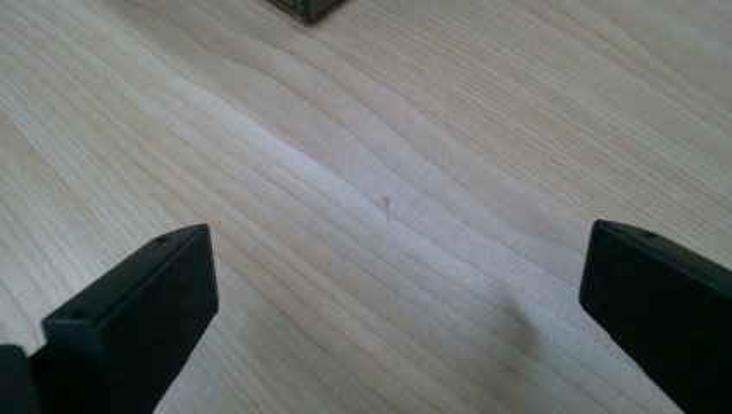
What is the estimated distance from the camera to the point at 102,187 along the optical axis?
0.121m

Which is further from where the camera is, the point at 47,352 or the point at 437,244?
the point at 437,244

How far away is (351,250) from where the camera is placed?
0.115 meters

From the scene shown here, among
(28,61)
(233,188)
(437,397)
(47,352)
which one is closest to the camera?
(47,352)

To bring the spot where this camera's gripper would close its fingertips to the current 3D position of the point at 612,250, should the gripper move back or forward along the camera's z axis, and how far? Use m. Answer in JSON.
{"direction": "back", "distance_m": 0.035}

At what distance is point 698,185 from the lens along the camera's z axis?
0.130 meters

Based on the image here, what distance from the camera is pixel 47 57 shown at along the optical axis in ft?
0.470

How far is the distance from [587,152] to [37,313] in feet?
0.594

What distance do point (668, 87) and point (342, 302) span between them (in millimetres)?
153

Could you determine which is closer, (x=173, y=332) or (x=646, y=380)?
(x=173, y=332)

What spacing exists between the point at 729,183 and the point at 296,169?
0.151 meters

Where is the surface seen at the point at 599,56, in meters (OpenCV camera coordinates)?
(0.097, -0.062, 0.154)

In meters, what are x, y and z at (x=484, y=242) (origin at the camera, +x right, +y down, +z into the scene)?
(0.038, 0.011, 0.118)

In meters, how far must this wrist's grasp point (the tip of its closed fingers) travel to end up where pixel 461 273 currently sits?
0.025

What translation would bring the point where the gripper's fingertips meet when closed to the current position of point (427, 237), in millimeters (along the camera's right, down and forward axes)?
(11, 3, 6)

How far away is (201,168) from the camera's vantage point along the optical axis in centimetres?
12.5

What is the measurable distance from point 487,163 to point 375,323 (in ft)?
0.221

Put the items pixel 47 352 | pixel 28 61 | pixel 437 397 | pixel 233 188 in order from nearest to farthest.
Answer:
1. pixel 47 352
2. pixel 437 397
3. pixel 233 188
4. pixel 28 61

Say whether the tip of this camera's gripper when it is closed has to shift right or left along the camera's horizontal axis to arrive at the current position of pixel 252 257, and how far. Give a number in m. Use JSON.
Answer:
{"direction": "left", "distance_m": 0.043}

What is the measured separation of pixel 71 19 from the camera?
0.152 m

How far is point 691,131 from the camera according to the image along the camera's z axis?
140 millimetres

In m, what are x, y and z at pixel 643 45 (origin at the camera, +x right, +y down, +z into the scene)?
(0.117, -0.068, 0.157)

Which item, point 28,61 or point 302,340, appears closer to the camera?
point 302,340

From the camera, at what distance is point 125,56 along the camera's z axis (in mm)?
144

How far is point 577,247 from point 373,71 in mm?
96

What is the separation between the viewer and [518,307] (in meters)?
0.111
